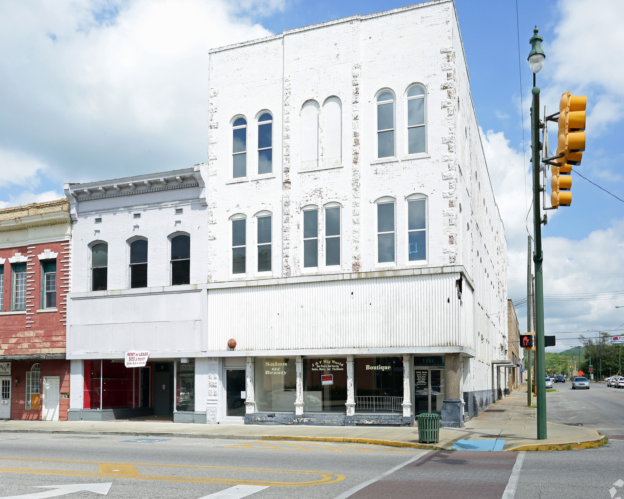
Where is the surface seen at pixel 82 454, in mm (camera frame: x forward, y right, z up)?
(15742, -5653, -5046)

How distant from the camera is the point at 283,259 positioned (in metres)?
24.1

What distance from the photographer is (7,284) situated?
2909 centimetres

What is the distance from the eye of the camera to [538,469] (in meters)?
12.4

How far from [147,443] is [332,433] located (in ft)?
18.5

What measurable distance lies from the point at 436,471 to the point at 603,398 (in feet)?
119

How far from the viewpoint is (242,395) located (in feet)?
80.2

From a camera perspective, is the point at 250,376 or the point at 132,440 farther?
the point at 250,376

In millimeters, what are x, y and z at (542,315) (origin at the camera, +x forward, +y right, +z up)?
(16720, 6044, -1735)

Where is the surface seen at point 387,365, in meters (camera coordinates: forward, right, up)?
(22.55, 2.66, -4.10)

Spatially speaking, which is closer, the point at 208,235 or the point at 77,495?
the point at 77,495

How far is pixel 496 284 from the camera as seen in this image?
4775cm

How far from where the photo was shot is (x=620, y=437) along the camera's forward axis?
18265 millimetres

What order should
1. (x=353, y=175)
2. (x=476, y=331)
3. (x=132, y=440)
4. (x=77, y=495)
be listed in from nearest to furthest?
(x=77, y=495) → (x=132, y=440) → (x=353, y=175) → (x=476, y=331)

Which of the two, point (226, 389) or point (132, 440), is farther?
point (226, 389)

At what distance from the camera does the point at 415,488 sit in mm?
10572

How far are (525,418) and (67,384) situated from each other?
19.1 metres

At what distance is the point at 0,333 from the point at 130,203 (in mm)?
8757

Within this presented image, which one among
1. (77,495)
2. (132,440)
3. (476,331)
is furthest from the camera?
(476,331)

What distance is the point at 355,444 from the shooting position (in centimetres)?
1805

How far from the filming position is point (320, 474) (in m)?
12.1

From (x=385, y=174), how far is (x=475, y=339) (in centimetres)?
920

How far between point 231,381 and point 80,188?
10724 mm
